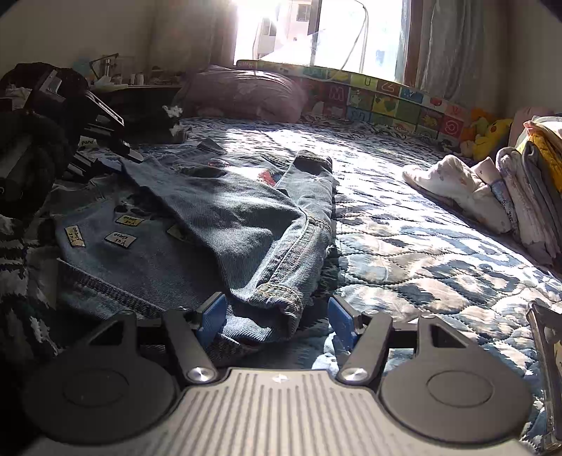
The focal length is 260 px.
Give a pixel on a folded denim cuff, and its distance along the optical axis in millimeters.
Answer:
(278, 298), 148 millimeters

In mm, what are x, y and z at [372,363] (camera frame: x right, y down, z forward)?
(26, 34, 62)

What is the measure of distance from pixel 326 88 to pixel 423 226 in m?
1.628

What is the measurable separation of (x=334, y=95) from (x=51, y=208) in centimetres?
180.7

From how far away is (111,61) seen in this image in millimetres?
1312

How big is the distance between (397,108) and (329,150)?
4.016 ft

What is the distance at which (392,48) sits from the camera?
1.387 meters

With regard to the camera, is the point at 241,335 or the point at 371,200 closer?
the point at 241,335

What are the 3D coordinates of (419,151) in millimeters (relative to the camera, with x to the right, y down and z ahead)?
(819, -492, 1294)

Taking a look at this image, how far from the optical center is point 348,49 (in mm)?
1435

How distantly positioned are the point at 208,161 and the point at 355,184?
259 mm

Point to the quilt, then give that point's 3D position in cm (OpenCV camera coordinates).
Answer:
(422,263), at (14.5, 2.7, 23.3)

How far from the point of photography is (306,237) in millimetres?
207

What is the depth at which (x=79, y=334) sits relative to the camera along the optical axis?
12.2 cm

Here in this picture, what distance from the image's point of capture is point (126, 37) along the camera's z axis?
1.403 m

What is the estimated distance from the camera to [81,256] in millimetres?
166

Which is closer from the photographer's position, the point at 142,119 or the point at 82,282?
the point at 82,282

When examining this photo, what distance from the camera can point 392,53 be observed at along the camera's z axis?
4.623 ft

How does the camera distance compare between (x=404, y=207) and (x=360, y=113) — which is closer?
(x=404, y=207)
